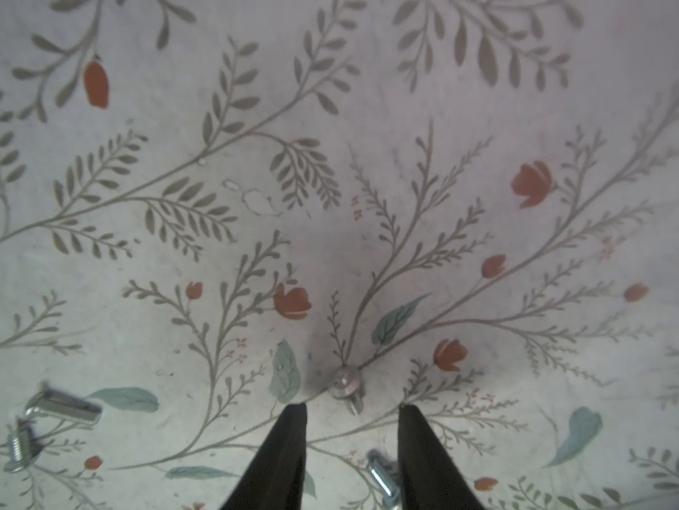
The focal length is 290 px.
- the small silver screw at (346,389) grip opening (cm): 1.2
- the small silver screw at (346,389) depth from viewpoint (cm): 10.6
